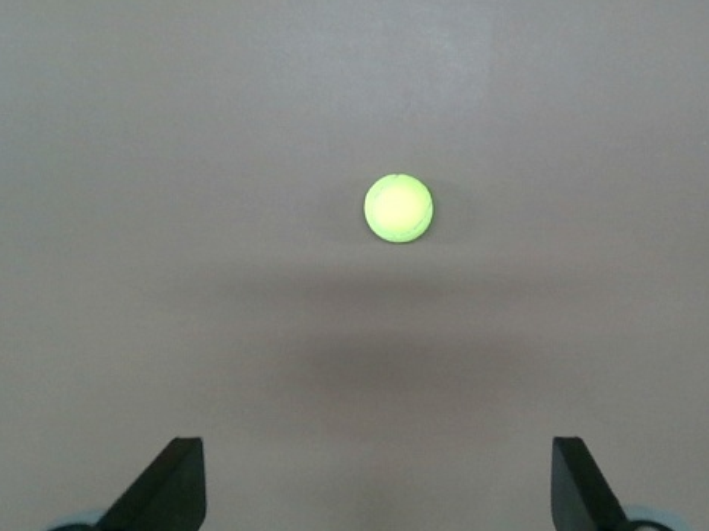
Along the approach axis only, how far from the fingertips to the small bright yellow-green ball?
[A] 72.2 cm
[B] 132.4 cm
[C] 39.4 cm
[D] 242.6 cm
=> [C]
Find how much the small bright yellow-green ball is above or below the end effector axis, per the wrist camera.
[A] 4.3 cm up
[B] 4.3 cm down
=> [A]
